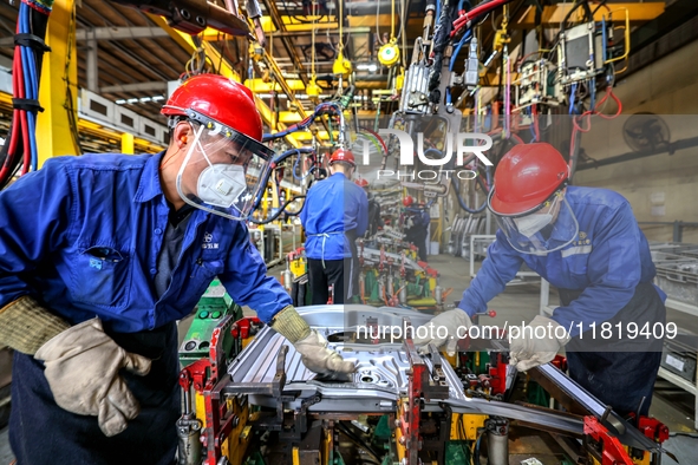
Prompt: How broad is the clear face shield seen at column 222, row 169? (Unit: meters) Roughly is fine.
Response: Maybe 0.28 m.

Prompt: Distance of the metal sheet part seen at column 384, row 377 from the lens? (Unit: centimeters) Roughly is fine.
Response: About 113 cm.

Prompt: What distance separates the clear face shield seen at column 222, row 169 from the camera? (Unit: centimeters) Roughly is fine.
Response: 97 cm.

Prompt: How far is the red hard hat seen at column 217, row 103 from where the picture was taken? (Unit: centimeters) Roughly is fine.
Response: Approximately 96 cm.

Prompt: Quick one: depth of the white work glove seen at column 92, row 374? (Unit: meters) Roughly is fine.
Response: The depth is 0.87 m.

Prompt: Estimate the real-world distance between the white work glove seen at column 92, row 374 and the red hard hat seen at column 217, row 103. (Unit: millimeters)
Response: I get 679 mm.

